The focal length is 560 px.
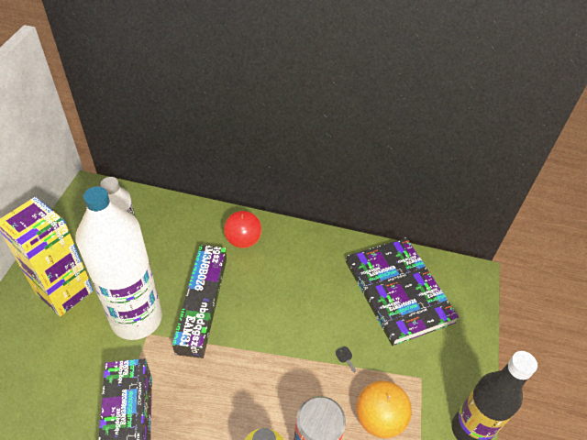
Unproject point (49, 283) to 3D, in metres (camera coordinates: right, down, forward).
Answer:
(-0.390, 0.102, 0.893)

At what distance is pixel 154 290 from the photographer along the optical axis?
2.955ft

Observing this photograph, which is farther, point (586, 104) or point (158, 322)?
point (586, 104)

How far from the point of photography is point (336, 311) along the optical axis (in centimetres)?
99.1

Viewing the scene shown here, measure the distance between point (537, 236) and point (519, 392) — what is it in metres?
1.479

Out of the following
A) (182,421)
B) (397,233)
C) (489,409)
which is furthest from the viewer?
(397,233)

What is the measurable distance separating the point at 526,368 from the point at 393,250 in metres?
0.405

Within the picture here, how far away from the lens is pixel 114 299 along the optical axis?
0.840 m

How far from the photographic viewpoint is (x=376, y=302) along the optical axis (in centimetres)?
98.2

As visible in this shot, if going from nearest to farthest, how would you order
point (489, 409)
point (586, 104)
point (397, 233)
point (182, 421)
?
1. point (489, 409)
2. point (182, 421)
3. point (397, 233)
4. point (586, 104)

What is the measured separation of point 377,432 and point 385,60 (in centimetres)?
57.1

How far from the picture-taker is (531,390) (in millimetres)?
1680

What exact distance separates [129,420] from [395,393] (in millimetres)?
381

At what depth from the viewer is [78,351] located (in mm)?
920

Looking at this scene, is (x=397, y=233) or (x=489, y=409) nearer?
(x=489, y=409)

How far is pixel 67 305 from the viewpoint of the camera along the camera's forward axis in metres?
0.959

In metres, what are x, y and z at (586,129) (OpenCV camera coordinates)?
(1.297, -0.400, 2.478)

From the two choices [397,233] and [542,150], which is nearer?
[542,150]

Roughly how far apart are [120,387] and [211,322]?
195 mm

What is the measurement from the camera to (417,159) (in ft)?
3.393

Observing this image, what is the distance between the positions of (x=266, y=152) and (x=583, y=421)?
125.7cm

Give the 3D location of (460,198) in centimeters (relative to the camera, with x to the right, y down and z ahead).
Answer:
(32.3, -4.2, 107.9)

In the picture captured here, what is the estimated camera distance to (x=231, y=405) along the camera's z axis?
2.865 feet
